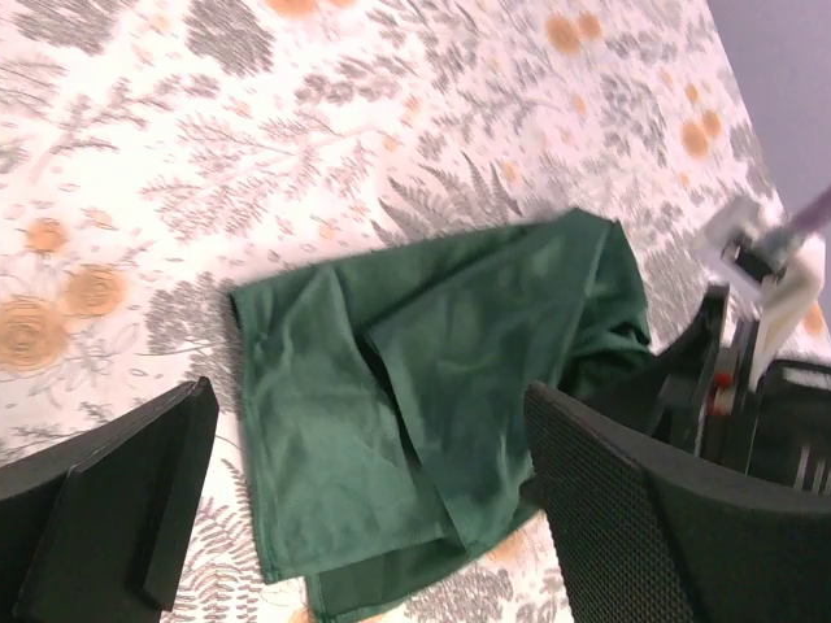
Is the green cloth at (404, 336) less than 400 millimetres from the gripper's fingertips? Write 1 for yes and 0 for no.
1
